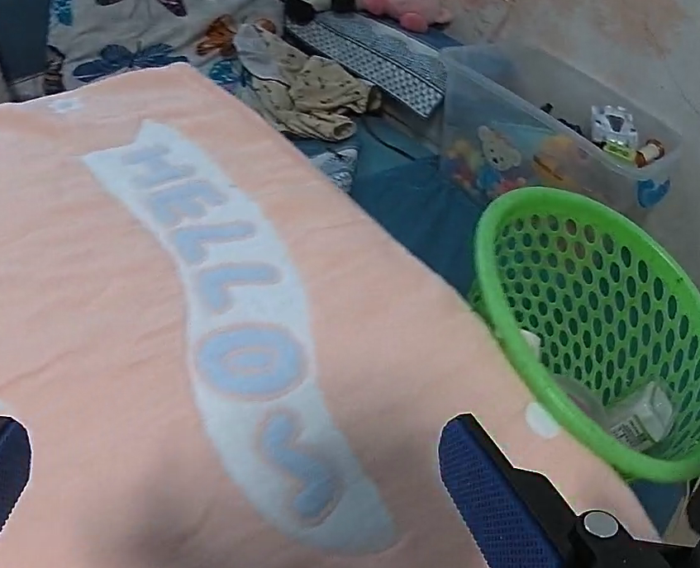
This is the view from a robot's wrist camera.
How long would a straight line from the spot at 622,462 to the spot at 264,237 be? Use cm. ~27.7 cm
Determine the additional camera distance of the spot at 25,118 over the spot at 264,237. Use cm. ~7.4 cm
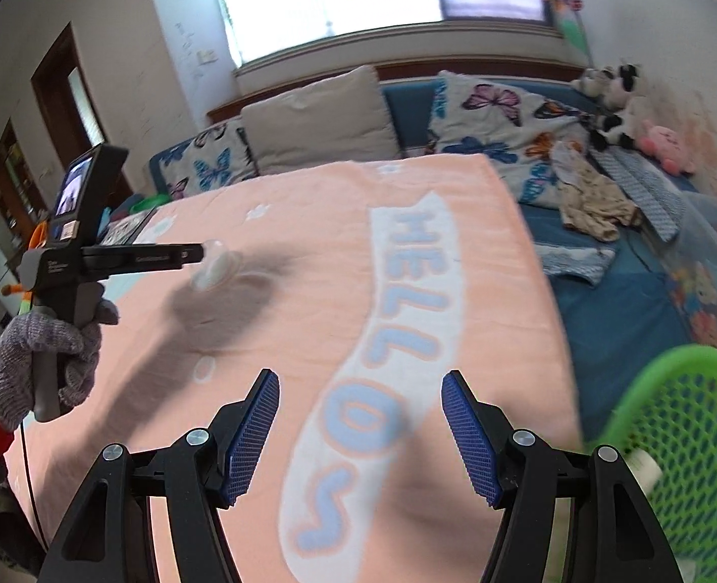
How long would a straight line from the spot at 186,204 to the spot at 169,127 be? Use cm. ~129.0 cm
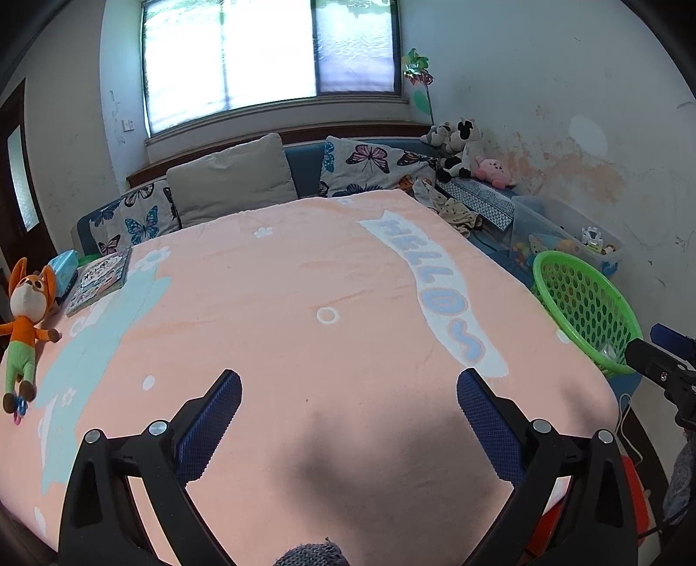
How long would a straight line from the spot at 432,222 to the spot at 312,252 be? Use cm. ~24.7 cm
